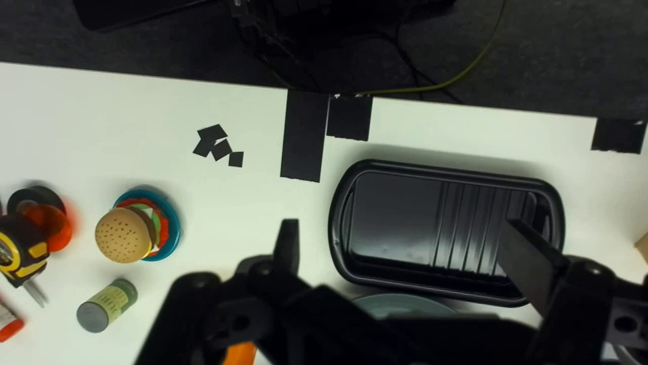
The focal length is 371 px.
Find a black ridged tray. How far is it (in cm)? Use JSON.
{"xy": [395, 218], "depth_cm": 44.6}
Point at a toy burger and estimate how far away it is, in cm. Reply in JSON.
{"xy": [124, 235], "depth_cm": 43.2}
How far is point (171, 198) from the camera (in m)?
0.48
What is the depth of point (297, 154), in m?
0.45
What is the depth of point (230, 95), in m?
0.45
